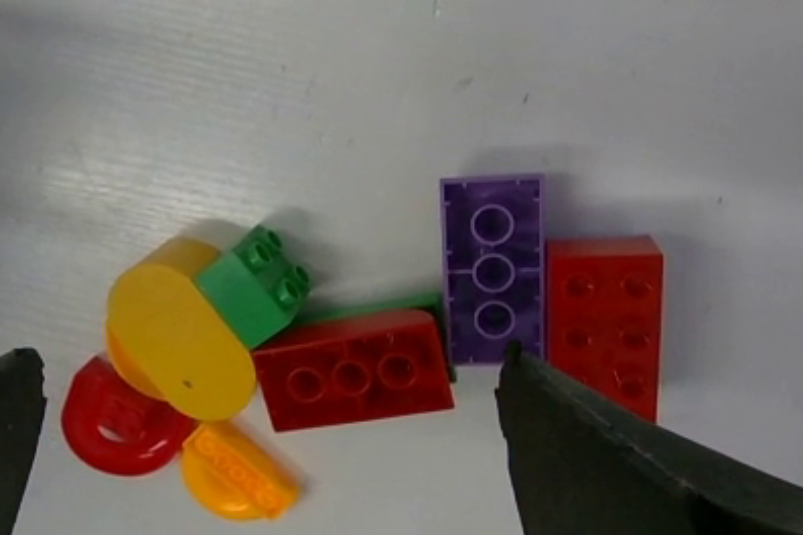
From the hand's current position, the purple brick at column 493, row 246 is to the right.
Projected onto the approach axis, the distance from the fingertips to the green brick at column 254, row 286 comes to 0.084m.
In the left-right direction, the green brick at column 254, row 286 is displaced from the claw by 0.009m to the left.
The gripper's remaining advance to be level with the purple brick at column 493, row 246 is 0.088m.
